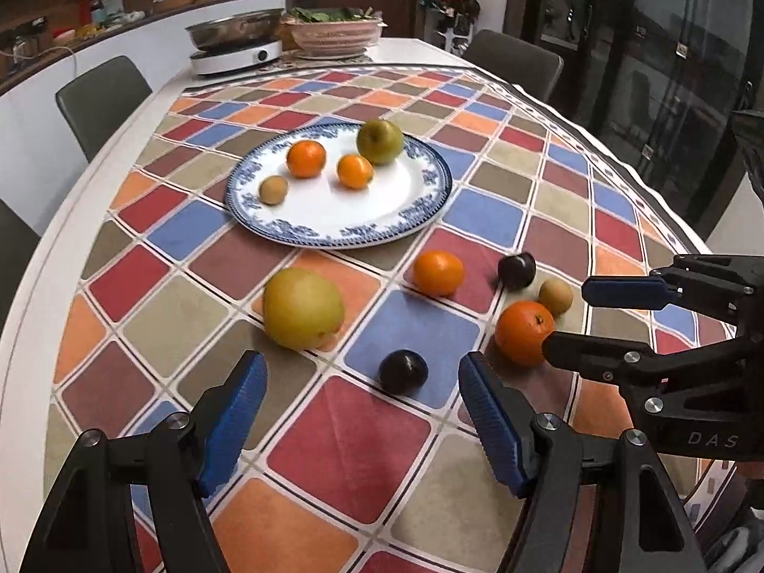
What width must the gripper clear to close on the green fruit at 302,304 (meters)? Around 0.044 meters, I'd say.
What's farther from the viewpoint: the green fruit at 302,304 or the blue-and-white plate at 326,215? The blue-and-white plate is further.
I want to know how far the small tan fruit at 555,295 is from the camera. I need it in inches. Its depth is about 7.9 inches.
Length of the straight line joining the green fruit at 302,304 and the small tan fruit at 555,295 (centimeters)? About 16.8 centimeters apart.
